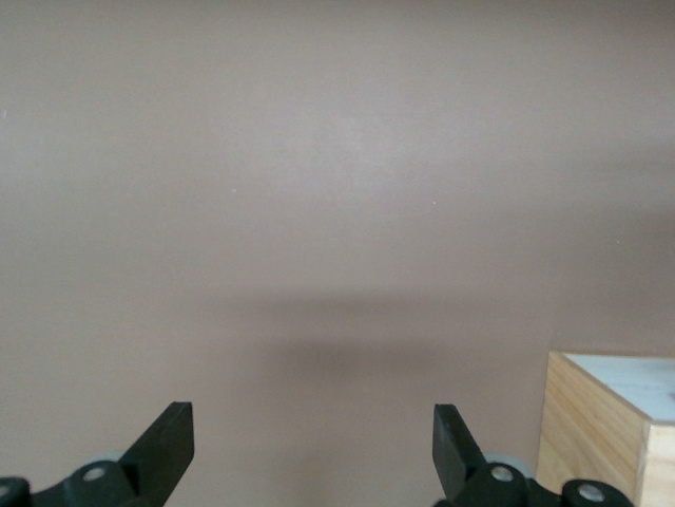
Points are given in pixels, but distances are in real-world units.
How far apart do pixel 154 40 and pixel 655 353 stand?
2.682 feet

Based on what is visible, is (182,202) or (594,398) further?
(182,202)

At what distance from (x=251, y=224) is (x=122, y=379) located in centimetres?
30.8

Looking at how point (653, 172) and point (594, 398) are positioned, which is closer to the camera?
point (594, 398)

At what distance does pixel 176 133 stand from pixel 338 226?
25.7 cm

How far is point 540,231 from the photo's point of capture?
55.8cm

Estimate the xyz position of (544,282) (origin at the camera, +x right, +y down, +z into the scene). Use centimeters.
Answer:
(28.5, 3.4, 56.8)

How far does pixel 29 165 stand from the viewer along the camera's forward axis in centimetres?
57.5

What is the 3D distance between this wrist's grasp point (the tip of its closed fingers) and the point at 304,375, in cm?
44.8

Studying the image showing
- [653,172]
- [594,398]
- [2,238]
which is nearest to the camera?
[594,398]

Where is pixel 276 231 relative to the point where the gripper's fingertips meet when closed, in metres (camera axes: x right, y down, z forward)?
(-0.079, -0.099, 0.409)

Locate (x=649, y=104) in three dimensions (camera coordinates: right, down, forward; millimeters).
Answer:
(404, -202, 532)

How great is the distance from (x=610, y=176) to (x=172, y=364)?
67.1 cm

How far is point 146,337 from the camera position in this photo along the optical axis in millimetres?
600

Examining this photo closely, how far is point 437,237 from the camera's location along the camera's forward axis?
1.853 ft

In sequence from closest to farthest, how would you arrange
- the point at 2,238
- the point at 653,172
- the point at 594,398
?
the point at 594,398 < the point at 653,172 < the point at 2,238

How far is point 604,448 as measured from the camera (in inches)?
17.15

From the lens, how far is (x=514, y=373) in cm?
58.4

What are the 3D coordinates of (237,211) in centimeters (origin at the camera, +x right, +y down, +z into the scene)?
(-14.4, -6.5, 57.2)

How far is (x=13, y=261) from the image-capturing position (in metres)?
0.594

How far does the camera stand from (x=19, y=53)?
1.821 feet

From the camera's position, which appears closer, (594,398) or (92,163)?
(594,398)

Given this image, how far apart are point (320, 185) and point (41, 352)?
48.8cm

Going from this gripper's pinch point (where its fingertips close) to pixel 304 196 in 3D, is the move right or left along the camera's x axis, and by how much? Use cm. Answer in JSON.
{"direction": "left", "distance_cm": 4.0}

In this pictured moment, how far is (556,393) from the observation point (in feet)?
1.801

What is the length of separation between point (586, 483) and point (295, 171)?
508 millimetres

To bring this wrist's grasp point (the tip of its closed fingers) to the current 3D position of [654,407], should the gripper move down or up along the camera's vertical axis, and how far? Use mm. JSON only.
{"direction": "down", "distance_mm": 87}
